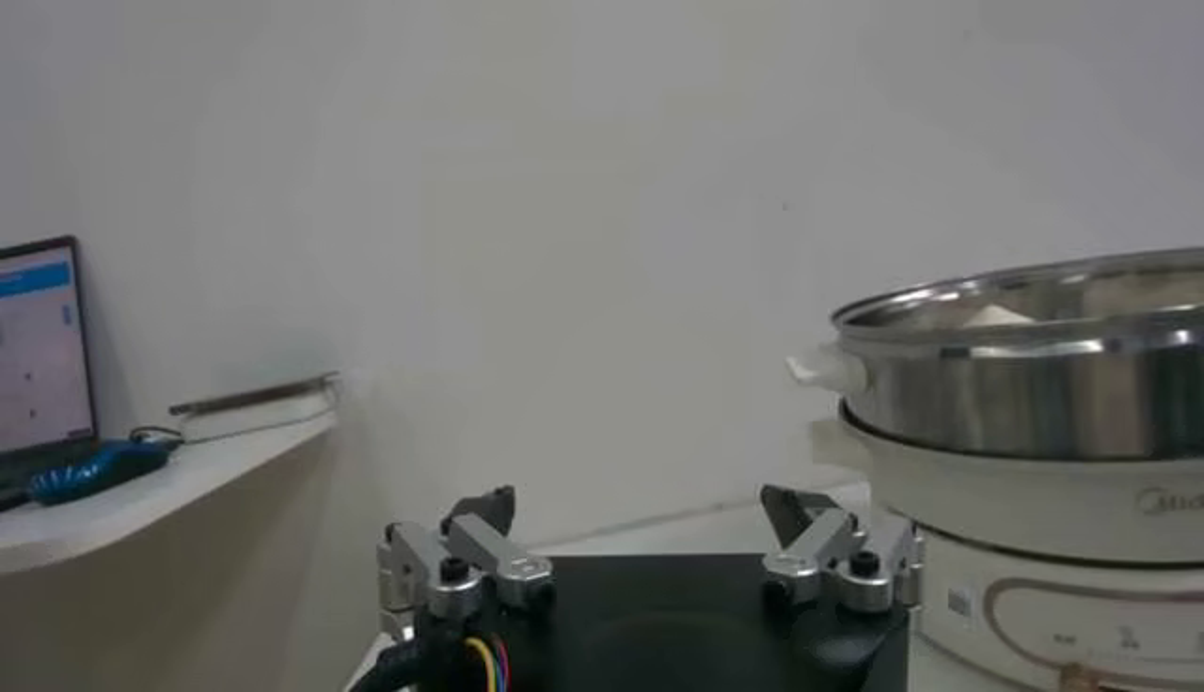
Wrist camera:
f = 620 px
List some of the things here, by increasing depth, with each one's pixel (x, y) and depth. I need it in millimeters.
stainless steel steamer: [1099, 358], 294 mm
white electric cooker: [1041, 429], 314 mm
laptop: [47, 414], 648 mm

